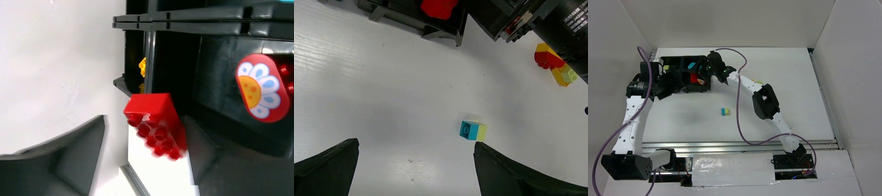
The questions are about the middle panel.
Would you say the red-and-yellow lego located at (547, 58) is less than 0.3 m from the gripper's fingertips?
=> no
